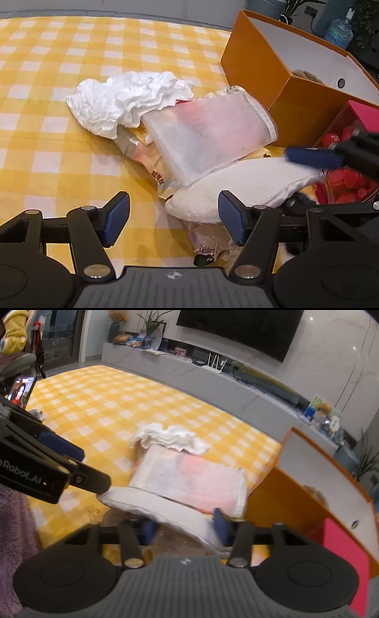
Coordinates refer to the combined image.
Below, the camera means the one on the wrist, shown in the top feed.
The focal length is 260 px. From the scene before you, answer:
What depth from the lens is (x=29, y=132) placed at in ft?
0.824

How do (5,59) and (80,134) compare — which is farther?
(5,59)

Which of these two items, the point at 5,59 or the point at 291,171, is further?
the point at 5,59

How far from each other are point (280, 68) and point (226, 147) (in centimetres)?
12.1

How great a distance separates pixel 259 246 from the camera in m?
0.075

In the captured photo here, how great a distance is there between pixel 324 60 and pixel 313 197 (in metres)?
0.337

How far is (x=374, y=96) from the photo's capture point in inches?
16.35

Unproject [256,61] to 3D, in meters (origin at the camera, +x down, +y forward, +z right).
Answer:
(-0.130, 0.338, 0.097)

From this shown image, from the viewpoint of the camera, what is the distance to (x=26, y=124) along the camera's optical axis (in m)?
0.257

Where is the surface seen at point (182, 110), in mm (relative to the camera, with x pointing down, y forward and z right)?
(-47, 274, -7)

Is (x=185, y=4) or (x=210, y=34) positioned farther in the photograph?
(x=185, y=4)

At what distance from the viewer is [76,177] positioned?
0.786 ft

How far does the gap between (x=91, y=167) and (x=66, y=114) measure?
85 millimetres

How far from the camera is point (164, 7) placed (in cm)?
153.1

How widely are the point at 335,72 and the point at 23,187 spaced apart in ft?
2.065

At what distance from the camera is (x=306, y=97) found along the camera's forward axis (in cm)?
29.0

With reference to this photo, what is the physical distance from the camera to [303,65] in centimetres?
49.4
